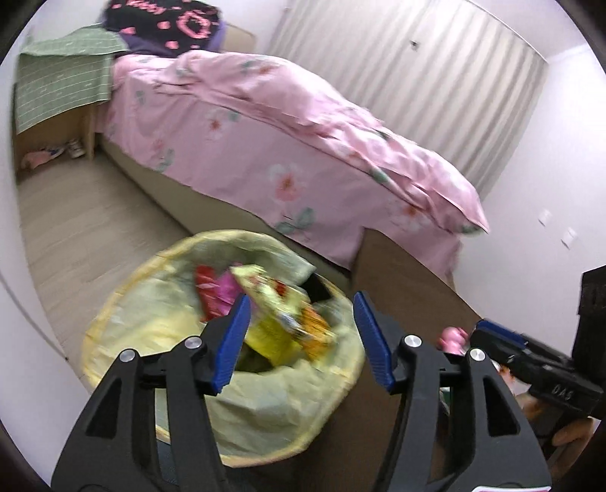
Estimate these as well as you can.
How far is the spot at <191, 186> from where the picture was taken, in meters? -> 0.749 m.
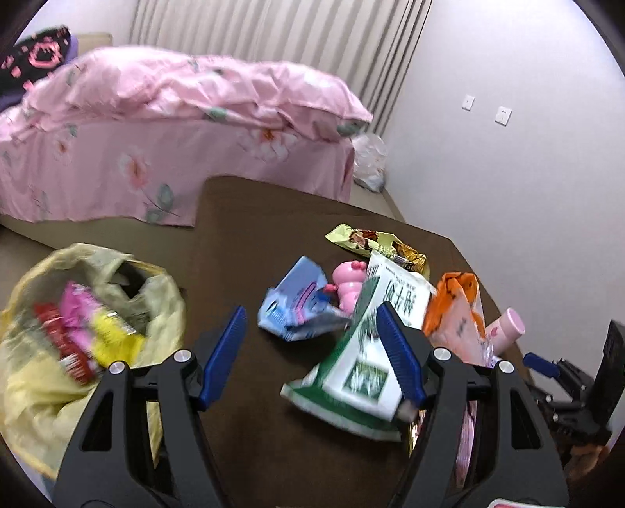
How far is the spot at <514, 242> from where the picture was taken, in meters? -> 0.689 m.
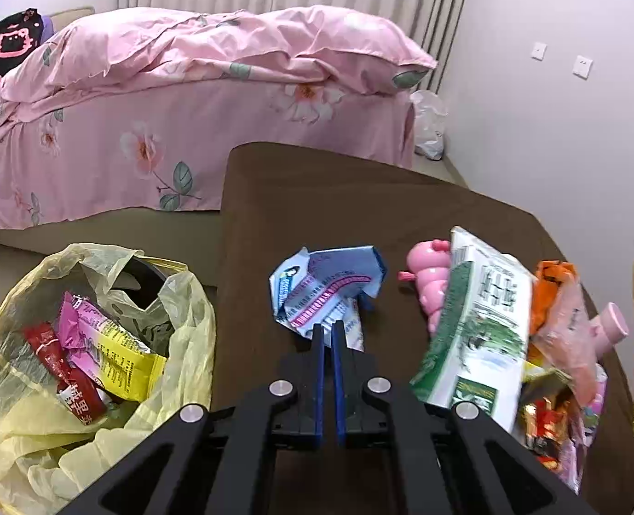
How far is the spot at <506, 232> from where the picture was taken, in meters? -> 0.350 m.
